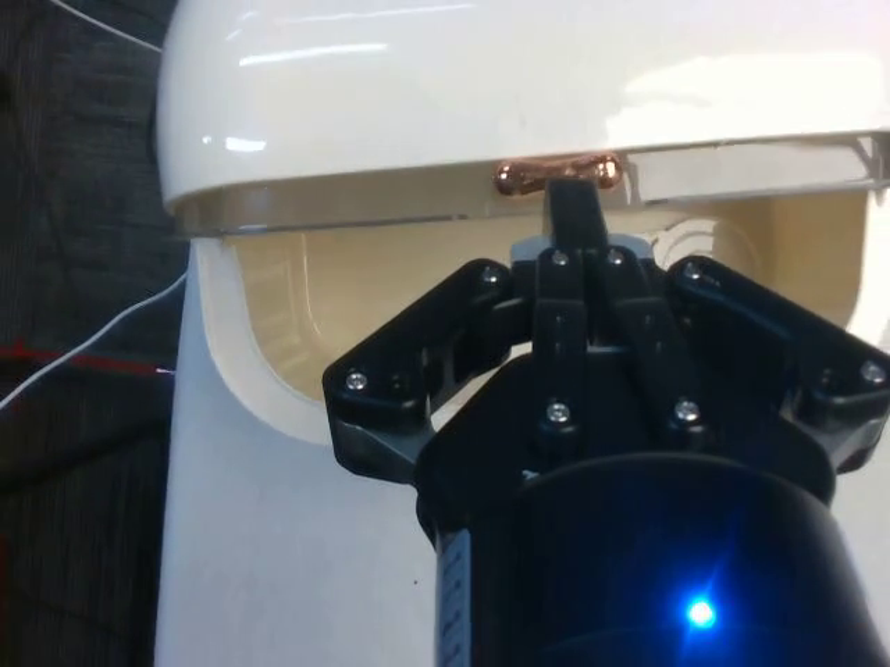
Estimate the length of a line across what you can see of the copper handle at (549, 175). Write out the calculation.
True span ≈ 4.3 cm
Edge pixels: (494, 179), (621, 170)
Span in the image = sqrt((621 - 494)^2 + (179 - 170)^2) = 127 px
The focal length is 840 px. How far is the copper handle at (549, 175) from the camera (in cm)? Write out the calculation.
Distance = focal length * true span / span in the image = 840 * 4.3 / 127 = 28.4 cm
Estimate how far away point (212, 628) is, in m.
0.598
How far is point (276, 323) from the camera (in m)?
0.470
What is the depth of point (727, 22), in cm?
28.6
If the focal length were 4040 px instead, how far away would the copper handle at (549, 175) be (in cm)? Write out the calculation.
Distance = focal length * true span / span in the image = 4040 * 4.3 / 127 = 136.8 cm
